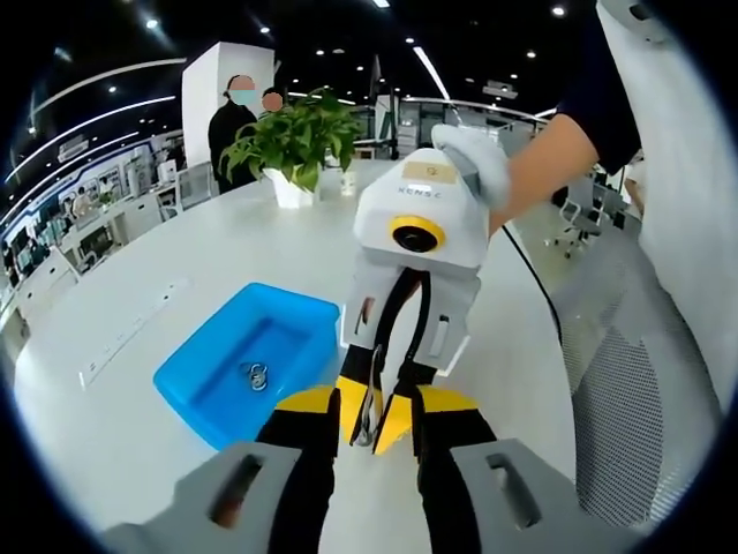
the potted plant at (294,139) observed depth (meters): 0.48
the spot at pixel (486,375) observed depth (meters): 0.22
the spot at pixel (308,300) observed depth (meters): 0.24
